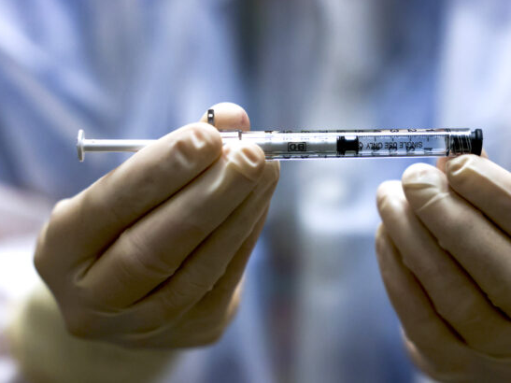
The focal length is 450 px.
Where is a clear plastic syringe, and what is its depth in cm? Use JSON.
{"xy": [326, 142], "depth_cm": 13.2}
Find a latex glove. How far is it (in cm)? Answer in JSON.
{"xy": [160, 238], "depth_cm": 12.0}
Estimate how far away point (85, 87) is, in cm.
17.6
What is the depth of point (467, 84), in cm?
17.5
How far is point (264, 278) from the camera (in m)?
0.182
